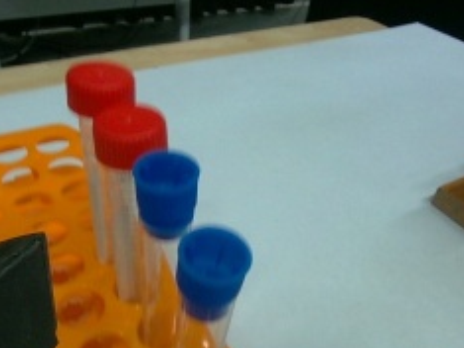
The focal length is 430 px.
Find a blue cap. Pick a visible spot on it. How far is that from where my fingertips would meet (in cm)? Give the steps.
Where the fingertips would meet: at (259, 262), depth ~ 11.4 cm
Blue cap: at (166, 171), depth ~ 10.7 cm
Forward = object depth - fingertip depth = 10.7 - 11.4 = -0.7 cm
Right of the fingertips ~ -2.4 cm
Down from the fingertips ~ -2.3 cm
Straight-line distance = sqrt(forward**2 + right**2 + down**2) = sqrt((-0.7)**2 + (-2.4)**2 + (-2.3)**2) = 3.4 cm
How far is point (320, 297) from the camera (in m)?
0.23
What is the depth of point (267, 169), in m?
0.32
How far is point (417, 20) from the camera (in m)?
1.14
